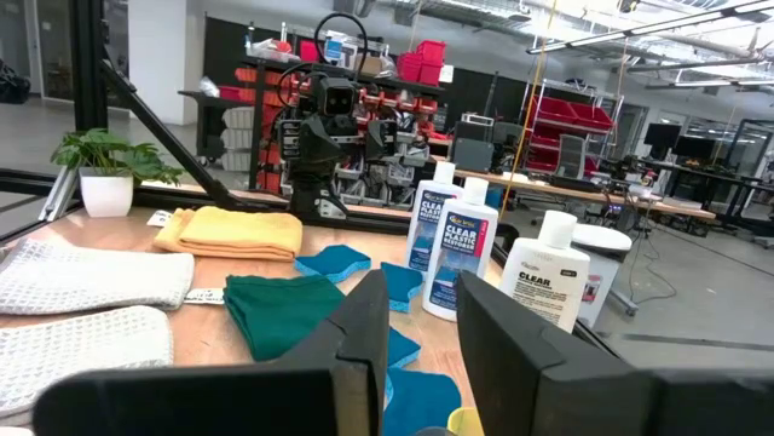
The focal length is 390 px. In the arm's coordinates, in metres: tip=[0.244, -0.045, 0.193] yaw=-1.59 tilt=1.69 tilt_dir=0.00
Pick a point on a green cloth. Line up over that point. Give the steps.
Green cloth: at (278, 308)
Spot straight below the gripper: below the image
Offset right in the image ≈ -0.101 m
Offset up in the image ≈ 0.280 m
Image right, in the arm's axes = (cos(yaw), sin(yaw)) = (cos(-1.59), sin(-1.59)) = (-0.019, -1.000)
Image up, in the arm's axes = (-sin(yaw), cos(yaw)) = (1.000, -0.019)
Move = offset right × image right + offset up × image up = -0.101 × (-0.019, -1.000) + 0.280 × (1.000, -0.019) = (0.282, 0.096) m
Goal = tip + move = (0.244, -0.045) + (0.282, 0.096) = (0.526, 0.051) m
Length of the move = √(0.282² + 0.096²) = 0.298 m
Lined up before moving (within 0.02 m)? 0.298 ≥ 0.02, so no
